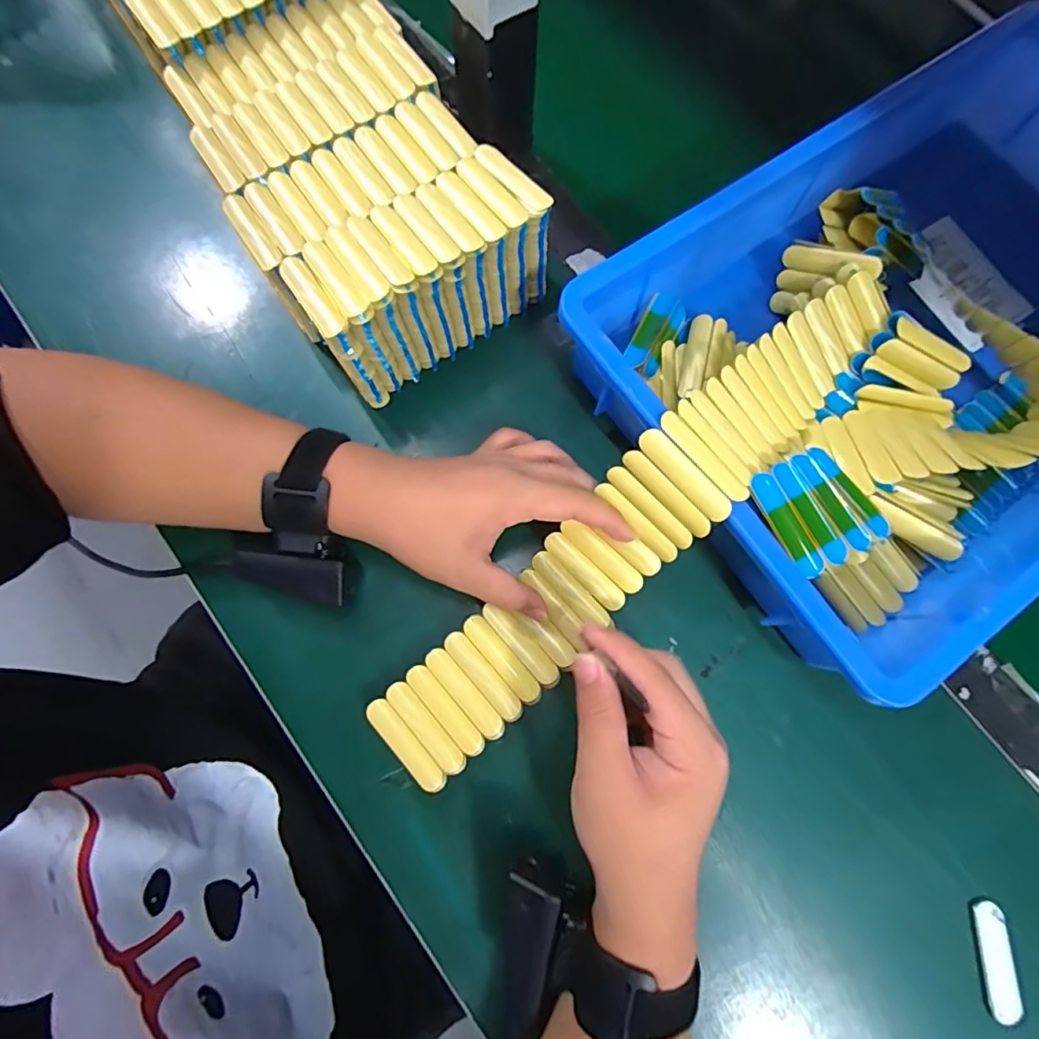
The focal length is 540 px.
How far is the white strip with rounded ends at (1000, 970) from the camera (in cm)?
31.4
